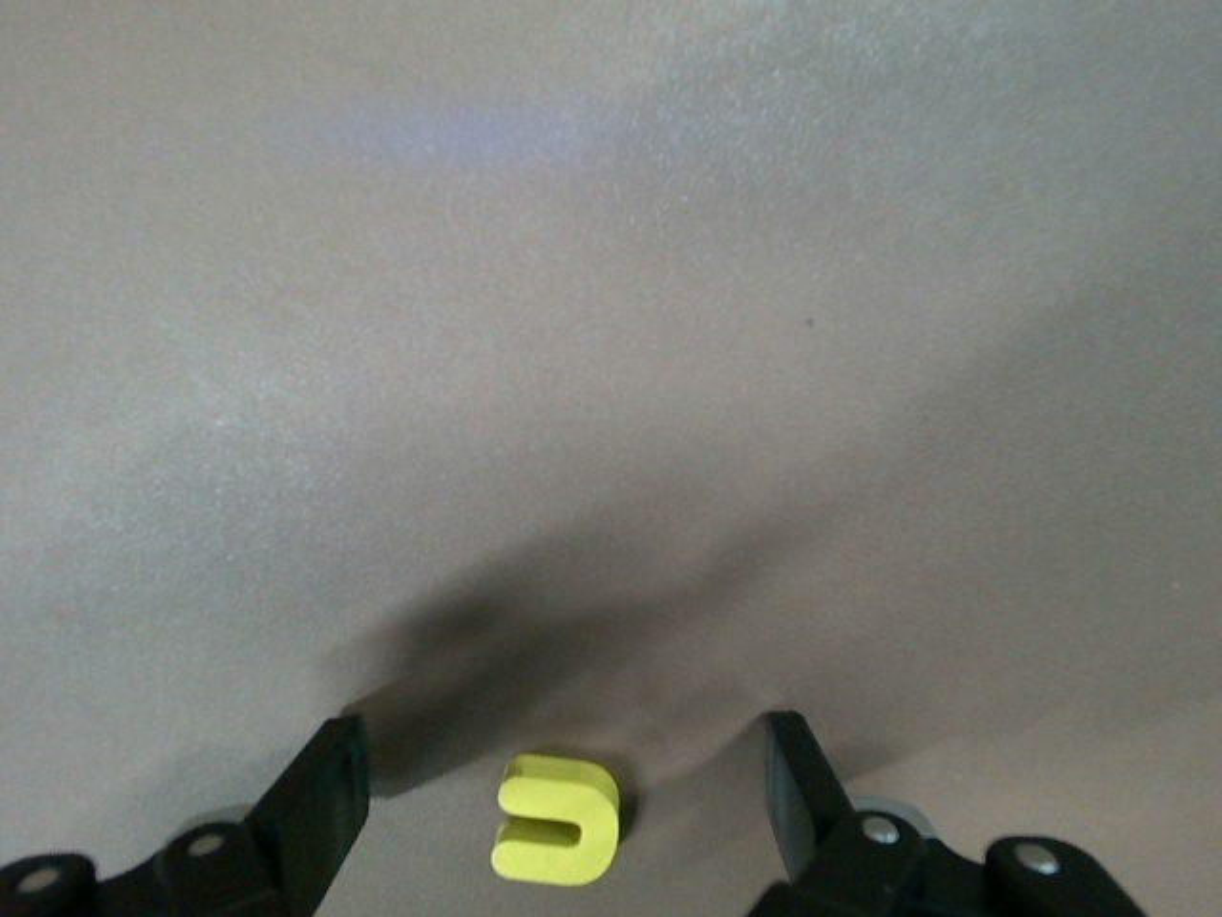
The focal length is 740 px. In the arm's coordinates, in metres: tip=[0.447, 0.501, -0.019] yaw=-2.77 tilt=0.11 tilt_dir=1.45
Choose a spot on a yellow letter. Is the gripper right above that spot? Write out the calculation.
Yellow letter: pixel (558, 839)
Going straight down, the gripper lands at: (566, 730)
Offset right in the image ≈ 0.001 m
Offset up in the image ≈ -0.011 m
Image right, in the arm's axes = (cos(yaw), sin(yaw)) = (cos(-2.77), sin(-2.77)) = (-0.932, -0.363)
Image up, in the arm's axes = (-sin(yaw), cos(yaw)) = (0.363, -0.932)
Move = offset right * image right + offset up * image up = 0.001 * (-0.932, -0.363) + (-0.011) * (0.363, -0.932) = (-0.005, 0.010) m
New position = tip + move = (0.447, 0.501) + (-0.005, 0.010) = (0.442, 0.511) m
Distance to move = sqrt((-0.005)^2 + 0.010^2) = 0.011 m
Lined up (within 0.02 m)? 0.011 < 0.02, so yes
